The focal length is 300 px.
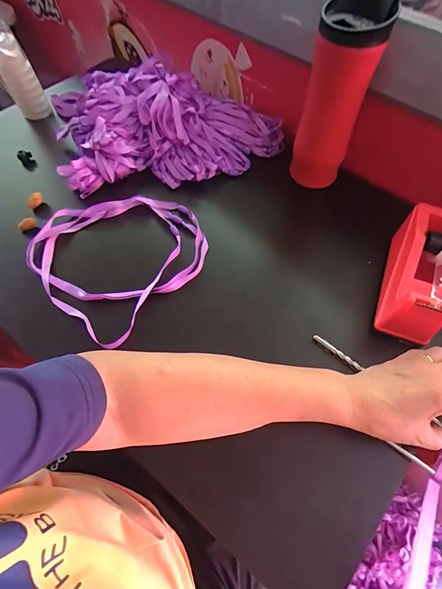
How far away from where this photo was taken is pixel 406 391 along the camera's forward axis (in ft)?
0.841

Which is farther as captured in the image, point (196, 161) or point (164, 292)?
point (196, 161)

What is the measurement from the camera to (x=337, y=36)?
367 mm

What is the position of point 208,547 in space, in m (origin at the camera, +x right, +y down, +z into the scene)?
(-0.017, 0.381, 0.411)

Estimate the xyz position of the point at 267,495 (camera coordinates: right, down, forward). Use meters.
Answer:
(0.050, 0.217, 0.296)

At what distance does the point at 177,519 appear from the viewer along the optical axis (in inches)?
17.32

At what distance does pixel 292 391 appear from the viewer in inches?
10.07

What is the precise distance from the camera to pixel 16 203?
81.1 centimetres

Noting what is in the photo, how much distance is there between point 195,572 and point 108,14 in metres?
1.084

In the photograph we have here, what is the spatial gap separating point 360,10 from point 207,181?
0.255 metres

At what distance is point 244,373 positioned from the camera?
0.267 metres

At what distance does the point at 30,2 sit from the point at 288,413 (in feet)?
4.402

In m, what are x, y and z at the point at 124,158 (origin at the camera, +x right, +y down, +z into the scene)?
(-0.140, -0.193, 0.484)

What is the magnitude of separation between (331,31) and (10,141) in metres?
0.559

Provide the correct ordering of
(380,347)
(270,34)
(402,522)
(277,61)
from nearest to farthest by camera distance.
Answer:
(380,347) → (277,61) → (402,522) → (270,34)

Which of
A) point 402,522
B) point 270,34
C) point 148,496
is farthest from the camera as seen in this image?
point 270,34

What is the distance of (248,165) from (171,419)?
1.331 feet

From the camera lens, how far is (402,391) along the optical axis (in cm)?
25.7

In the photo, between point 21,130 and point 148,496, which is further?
point 21,130

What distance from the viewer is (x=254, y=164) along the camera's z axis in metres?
0.510

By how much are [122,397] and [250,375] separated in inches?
4.39

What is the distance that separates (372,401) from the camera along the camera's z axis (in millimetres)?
257

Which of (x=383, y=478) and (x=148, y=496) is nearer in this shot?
(x=383, y=478)
